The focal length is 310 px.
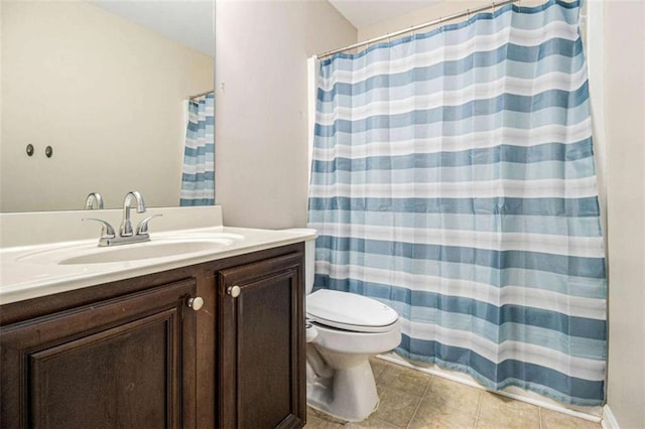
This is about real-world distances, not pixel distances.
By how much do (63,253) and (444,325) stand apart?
1.63m

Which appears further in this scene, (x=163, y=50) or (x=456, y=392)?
(x=456, y=392)

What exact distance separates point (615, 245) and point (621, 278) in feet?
0.43

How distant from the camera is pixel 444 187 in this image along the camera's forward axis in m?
1.62

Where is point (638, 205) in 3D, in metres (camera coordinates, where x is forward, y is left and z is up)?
(1.03, -1.04, 0.03)

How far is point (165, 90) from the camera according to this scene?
1322mm

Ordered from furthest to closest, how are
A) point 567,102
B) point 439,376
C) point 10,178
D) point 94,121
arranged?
point 439,376, point 567,102, point 94,121, point 10,178

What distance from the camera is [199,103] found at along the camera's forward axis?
1443 millimetres

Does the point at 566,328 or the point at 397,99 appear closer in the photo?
the point at 566,328

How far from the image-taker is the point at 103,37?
112 centimetres

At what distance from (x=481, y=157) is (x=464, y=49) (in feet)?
1.80

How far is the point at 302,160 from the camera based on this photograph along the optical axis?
195 centimetres

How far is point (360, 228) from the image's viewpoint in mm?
1854

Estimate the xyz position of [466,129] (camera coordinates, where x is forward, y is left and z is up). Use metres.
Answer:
(1.55, -0.71, 0.42)

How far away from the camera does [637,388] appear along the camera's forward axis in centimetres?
102

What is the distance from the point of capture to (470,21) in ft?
5.03

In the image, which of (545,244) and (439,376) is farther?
(439,376)

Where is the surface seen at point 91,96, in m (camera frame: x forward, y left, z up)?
(1.11, 0.82, 0.42)

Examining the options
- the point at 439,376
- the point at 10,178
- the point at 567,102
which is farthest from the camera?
the point at 439,376

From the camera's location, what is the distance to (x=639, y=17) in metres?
1.00

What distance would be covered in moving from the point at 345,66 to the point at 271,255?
1.36 metres

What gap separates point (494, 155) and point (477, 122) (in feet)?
0.60

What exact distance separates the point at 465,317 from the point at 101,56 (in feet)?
6.32
